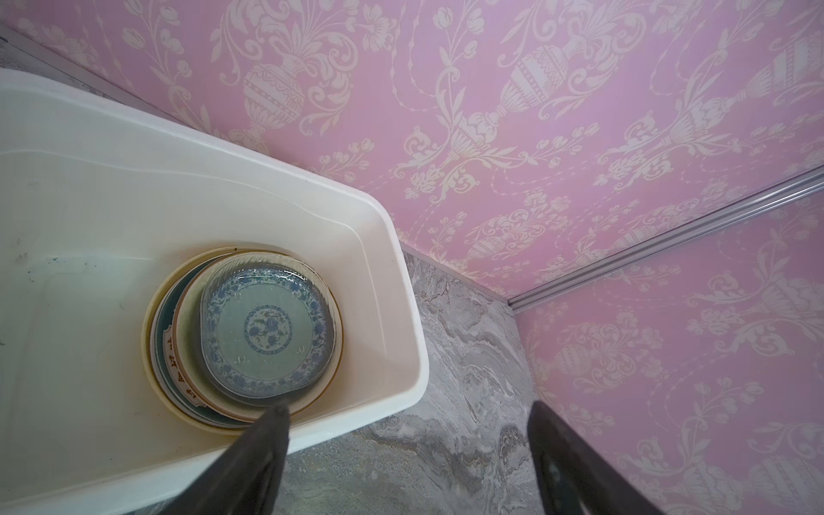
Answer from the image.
(1) Identify whether the white plastic bin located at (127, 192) is left or right of the gripper in the image.
Solution: left
(2) you're the gripper. is the blue-patterned plate located at (267, 320) less than 200 millimeters from your fingertips? Reply YES or NO.
Solution: NO
(3) I want to know how far the white plastic bin is from the camera. In millimeters, please.
Solution: 251 millimeters
